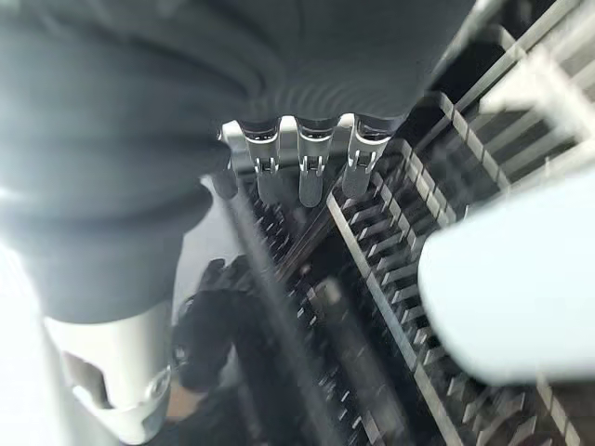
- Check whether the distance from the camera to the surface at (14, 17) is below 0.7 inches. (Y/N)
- N
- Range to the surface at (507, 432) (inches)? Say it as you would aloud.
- ten inches
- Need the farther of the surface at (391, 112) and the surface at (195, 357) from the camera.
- the surface at (195, 357)
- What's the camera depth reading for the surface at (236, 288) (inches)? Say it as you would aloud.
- eight inches
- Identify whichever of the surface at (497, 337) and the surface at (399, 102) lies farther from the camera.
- the surface at (497, 337)
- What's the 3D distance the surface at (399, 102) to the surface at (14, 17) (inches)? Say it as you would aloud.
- three inches
